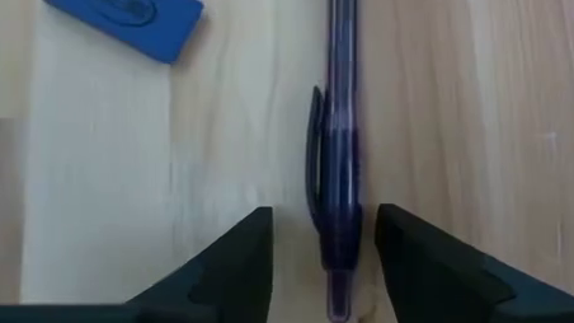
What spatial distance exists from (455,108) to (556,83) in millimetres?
28

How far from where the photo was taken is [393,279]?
0.094m

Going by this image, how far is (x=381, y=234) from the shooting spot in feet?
0.337

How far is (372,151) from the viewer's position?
0.368 feet

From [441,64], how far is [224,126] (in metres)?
0.063

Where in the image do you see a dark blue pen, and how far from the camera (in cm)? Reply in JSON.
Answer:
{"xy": [339, 148], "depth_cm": 10.9}

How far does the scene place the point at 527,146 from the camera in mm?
109

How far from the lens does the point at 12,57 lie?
0.407 ft

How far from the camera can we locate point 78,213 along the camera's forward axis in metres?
0.117

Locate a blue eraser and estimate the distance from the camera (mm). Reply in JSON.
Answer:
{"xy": [123, 5], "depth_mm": 117}

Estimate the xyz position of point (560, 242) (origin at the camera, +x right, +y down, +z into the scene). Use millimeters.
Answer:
(70, 21, 105)

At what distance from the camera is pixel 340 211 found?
0.106 m

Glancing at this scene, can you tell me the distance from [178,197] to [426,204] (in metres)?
0.068

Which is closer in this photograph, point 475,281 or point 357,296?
point 475,281

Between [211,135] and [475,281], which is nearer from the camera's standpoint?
[475,281]

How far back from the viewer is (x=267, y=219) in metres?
0.096

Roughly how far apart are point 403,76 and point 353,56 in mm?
15

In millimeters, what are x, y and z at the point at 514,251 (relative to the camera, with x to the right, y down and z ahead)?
(59, 23, 106)
